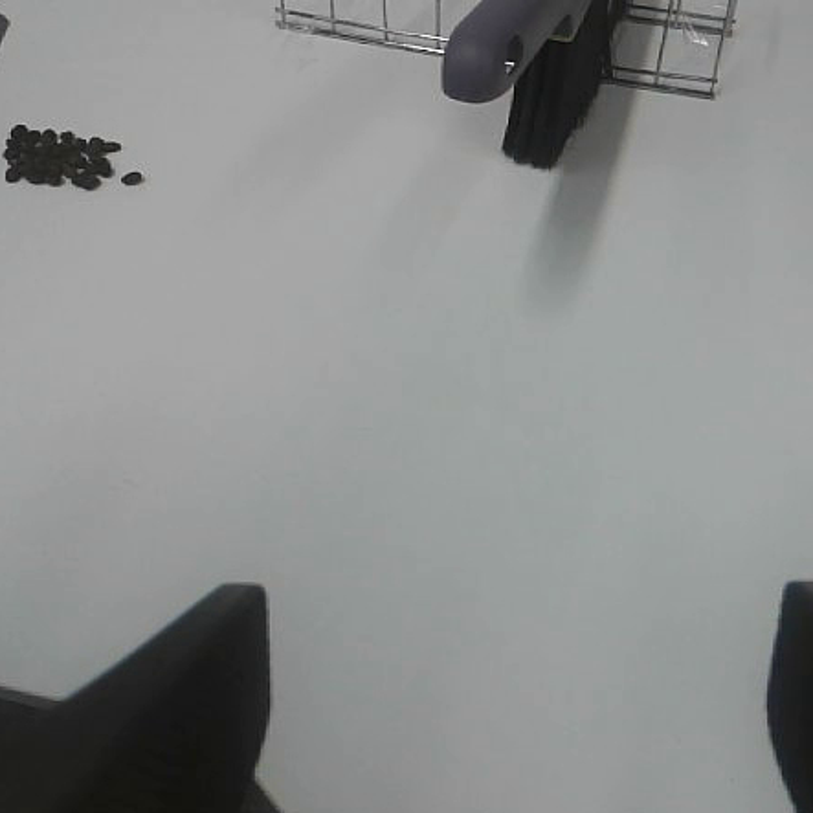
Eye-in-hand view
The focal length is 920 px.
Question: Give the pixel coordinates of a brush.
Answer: 523,46

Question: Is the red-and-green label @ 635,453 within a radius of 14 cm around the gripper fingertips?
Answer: Not in view

